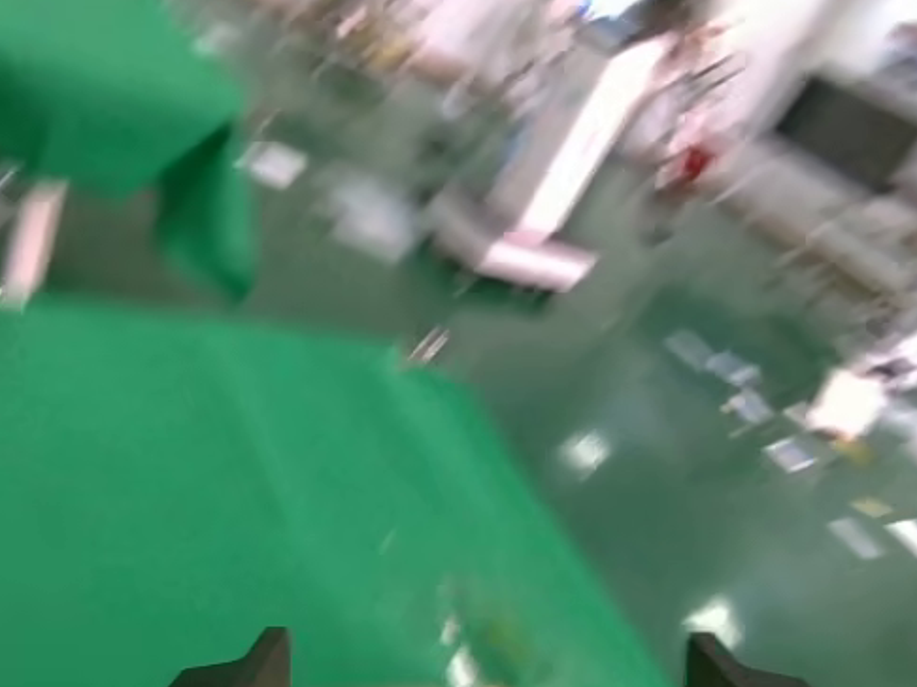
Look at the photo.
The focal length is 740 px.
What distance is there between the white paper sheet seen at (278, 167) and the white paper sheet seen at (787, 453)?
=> About 257.7 centimetres, straight-line.
